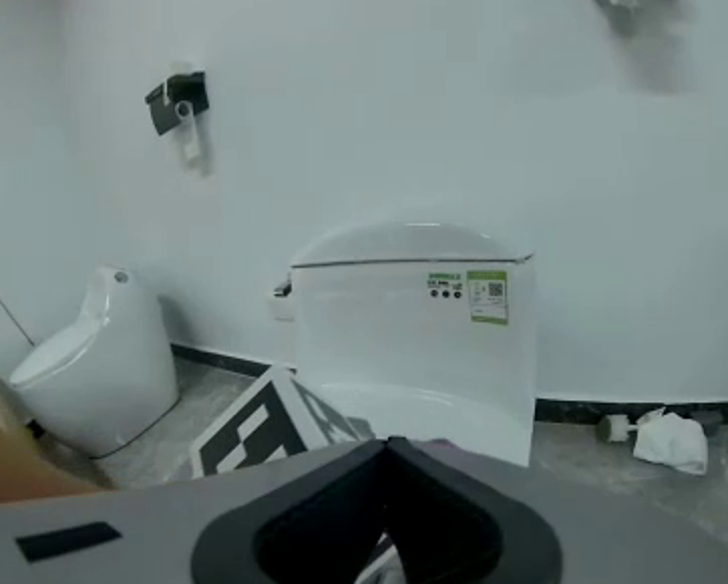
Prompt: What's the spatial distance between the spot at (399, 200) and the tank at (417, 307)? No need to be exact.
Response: 33 centimeters.

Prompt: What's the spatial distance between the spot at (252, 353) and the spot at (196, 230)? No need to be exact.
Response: 51 centimeters.

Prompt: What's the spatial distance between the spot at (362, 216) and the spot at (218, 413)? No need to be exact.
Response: 92 centimeters.

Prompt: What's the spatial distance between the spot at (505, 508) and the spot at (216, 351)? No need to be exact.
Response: 144 centimeters.

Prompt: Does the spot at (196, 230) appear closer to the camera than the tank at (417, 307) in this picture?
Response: No.

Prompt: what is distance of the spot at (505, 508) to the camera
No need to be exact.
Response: 6 centimeters.

